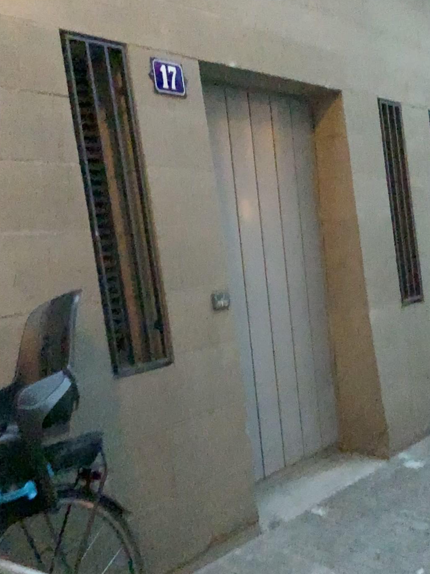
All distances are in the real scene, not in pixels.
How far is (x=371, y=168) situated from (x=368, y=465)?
1.96m

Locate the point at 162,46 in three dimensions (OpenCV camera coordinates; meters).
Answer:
(-0.24, -1.12, 3.14)

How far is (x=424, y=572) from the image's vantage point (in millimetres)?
2736

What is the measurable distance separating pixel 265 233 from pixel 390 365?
1275 millimetres

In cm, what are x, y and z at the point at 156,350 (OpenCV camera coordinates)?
(-27, 28, 299)

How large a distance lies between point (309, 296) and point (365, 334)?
0.43m

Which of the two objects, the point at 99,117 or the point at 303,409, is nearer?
the point at 99,117

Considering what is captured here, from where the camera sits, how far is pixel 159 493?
2.85 meters

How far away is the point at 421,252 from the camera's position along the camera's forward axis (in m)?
4.93

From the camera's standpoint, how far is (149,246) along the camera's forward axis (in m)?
2.99

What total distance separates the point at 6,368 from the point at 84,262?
0.55 m

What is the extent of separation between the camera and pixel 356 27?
452cm

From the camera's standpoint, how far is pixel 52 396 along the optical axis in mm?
2030

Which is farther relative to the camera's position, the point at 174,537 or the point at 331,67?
the point at 331,67

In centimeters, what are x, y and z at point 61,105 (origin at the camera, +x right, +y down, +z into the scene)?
(-60, -72, 267)

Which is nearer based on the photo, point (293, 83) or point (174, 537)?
point (174, 537)

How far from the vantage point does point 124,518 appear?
8.83ft

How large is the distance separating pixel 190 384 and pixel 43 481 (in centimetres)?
114

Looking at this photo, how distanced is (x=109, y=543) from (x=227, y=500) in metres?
1.01

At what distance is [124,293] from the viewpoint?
2.97 metres

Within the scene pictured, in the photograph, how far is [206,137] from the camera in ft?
11.1
